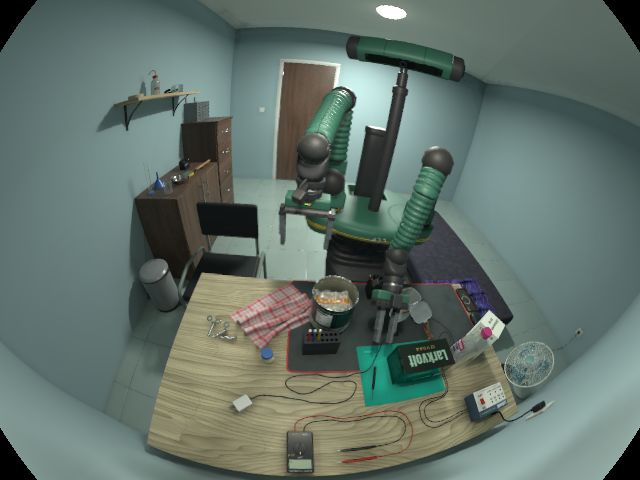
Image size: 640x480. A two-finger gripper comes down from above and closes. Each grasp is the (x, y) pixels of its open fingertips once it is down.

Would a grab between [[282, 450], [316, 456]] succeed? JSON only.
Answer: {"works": true}

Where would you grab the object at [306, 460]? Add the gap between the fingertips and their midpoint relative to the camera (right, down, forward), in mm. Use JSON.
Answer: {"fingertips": [[282, 451], [316, 452]], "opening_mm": 89, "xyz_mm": [-53, 552, 394]}

